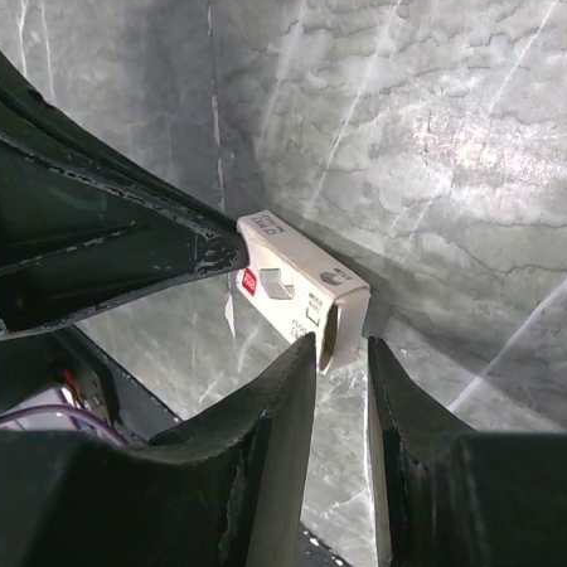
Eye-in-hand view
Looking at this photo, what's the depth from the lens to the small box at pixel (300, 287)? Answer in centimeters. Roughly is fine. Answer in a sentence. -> The range from the camera to the small box at pixel (300, 287) is 16 cm.
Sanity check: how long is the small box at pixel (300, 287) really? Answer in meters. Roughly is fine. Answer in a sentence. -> The maximum extent of the small box at pixel (300, 287) is roughly 0.06 m.
